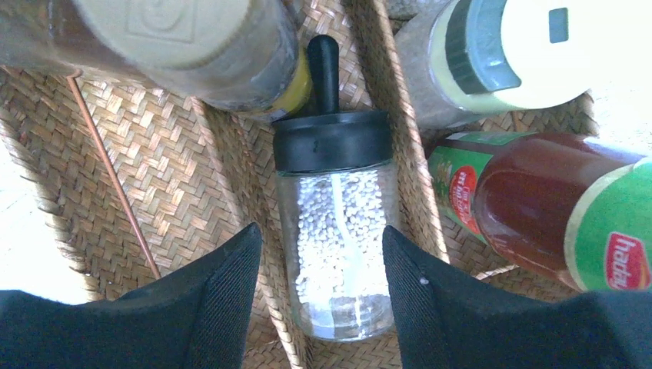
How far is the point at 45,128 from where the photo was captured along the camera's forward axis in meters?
0.169

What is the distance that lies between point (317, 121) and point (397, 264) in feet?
0.243

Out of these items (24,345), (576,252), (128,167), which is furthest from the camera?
(128,167)

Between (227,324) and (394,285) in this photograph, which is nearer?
(227,324)

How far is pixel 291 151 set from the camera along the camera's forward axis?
16.0 cm

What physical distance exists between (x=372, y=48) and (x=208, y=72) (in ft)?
0.419

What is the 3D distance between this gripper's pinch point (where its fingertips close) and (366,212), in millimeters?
28

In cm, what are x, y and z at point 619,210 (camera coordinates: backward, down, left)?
(-8.1, 0.5, -7.2)

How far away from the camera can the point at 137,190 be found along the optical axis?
206 mm

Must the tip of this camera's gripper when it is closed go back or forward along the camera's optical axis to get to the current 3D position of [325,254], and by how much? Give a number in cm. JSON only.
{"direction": "forward", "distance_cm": 2.2}

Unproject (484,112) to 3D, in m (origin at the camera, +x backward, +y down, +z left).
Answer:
(-0.128, -0.030, -0.061)

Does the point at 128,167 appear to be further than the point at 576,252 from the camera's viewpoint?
Yes

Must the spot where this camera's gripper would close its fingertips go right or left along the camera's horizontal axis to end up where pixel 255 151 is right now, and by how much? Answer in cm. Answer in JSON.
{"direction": "left", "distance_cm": 4.3}

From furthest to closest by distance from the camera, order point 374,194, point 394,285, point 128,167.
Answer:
point 128,167
point 374,194
point 394,285

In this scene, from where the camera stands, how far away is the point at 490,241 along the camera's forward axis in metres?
0.132

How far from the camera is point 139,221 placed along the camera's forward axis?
20.9 centimetres

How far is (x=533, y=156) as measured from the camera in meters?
0.119

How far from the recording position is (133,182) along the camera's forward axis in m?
0.205

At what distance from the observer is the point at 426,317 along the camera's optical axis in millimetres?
86

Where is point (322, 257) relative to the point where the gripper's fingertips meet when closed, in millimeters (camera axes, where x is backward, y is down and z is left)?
(-22, 17, 0)

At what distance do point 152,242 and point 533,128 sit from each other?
0.250 meters

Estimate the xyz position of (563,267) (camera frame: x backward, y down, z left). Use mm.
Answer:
(-95, 23, -69)

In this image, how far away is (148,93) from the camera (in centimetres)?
19.6

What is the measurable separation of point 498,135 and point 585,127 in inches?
1.83

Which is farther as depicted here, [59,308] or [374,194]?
[374,194]

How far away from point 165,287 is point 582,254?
0.107 metres

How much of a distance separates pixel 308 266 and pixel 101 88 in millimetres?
162
